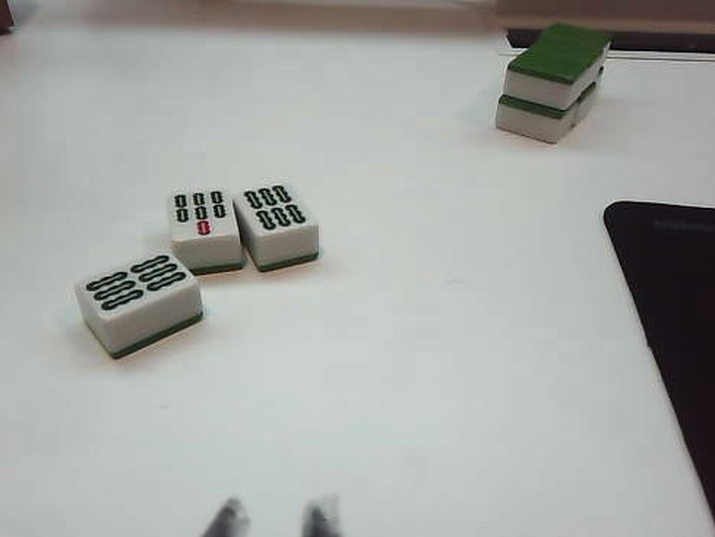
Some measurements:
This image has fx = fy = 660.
> How much is the distance from the bare white table at <440, 387> to the spot at <478, 126>?
approximately 25cm
> Distance of the bare white table at <440, 387> from the lens?
approximately 27cm
> Tell me how far into the scene the spot at <372, 192> sits, measured from the camera.
approximately 40cm
> closer to camera: the spot at <278, 246> or the spot at <132, 113>?
the spot at <278, 246>
> the depth at the spot at <367, 458>?
approximately 24cm
